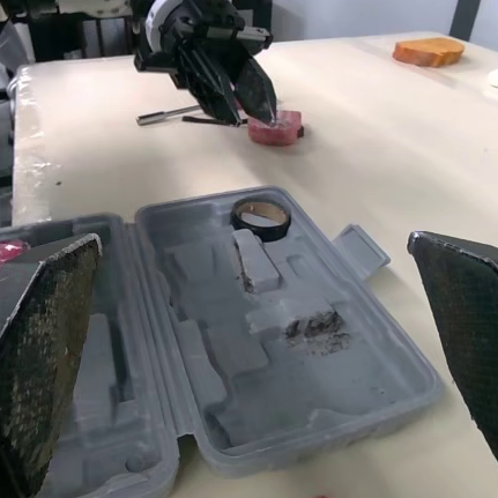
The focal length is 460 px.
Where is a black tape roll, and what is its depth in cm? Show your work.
Location: (264, 208)
Endpoints: (234, 205), (288, 230)
Size in pixels = sqrt((288 - 234)**2 + (230 - 205)**2) = 60 px
True size ~ 4.4 cm
Depth = focal length * true size / size in pixels = 460 * 4.4 / 60 = 33.7 cm
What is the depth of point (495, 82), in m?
0.617
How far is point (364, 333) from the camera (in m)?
0.246
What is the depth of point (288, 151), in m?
0.448
